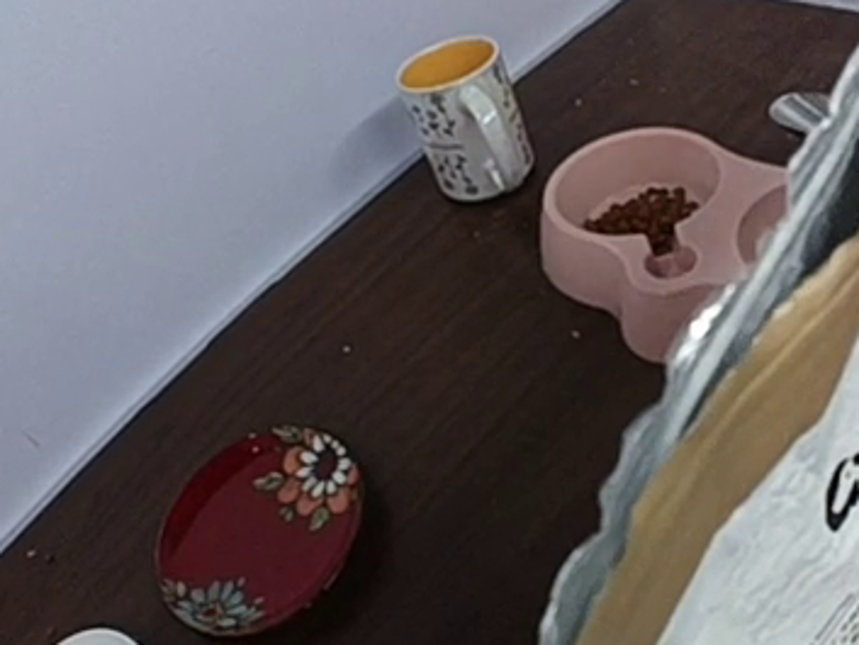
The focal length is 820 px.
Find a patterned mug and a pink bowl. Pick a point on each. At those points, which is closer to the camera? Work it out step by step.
Patterned mug: at (456, 86), depth ≈ 60.2 cm
Pink bowl: at (612, 273), depth ≈ 54.2 cm
Depths: 54.2 < 60.2
Closer to the camera: pink bowl
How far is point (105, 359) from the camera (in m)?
0.629
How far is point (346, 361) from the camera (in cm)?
60.4
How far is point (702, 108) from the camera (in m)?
0.716
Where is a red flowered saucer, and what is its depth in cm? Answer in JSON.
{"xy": [261, 524], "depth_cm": 50.9}
